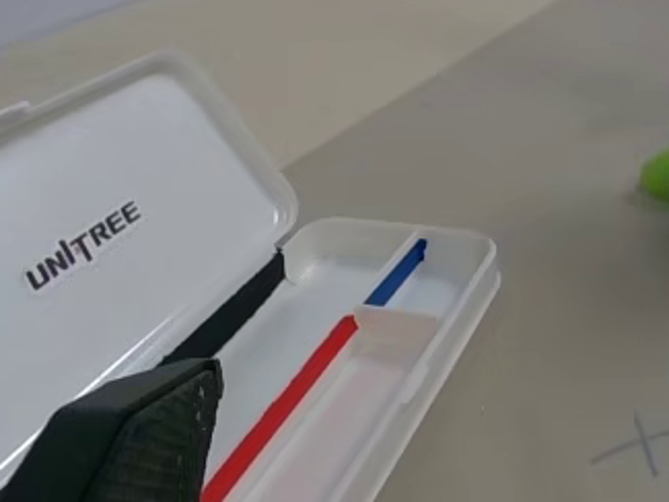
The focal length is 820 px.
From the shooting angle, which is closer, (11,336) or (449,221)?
(11,336)

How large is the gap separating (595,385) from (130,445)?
0.20 meters

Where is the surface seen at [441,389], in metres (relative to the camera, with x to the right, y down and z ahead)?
(0.034, 0.045, 0.257)

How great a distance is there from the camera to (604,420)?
23.6 cm

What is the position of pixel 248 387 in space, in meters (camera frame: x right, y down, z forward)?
(-0.028, 0.045, 0.265)

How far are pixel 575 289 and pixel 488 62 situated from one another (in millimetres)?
277

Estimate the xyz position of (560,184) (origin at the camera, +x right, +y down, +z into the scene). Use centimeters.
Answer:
(10.4, -3.1, 36.7)

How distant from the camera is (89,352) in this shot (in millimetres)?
251

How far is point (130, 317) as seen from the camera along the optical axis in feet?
0.87

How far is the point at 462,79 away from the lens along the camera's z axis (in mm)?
510

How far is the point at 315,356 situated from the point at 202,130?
4.26 inches

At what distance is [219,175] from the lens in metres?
0.32

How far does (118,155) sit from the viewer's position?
29.0cm

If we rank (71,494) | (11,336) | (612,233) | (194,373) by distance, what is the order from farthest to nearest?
(612,233)
(11,336)
(194,373)
(71,494)

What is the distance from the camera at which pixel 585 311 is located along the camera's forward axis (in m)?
0.28

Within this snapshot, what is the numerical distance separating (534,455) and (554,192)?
165mm

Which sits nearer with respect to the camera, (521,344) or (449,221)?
(521,344)

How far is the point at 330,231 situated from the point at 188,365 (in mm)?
231

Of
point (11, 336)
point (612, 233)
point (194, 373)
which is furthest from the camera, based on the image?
point (612, 233)

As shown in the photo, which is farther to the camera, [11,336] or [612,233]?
[612,233]

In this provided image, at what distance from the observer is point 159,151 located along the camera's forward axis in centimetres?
30.3

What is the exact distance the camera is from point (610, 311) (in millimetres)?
281
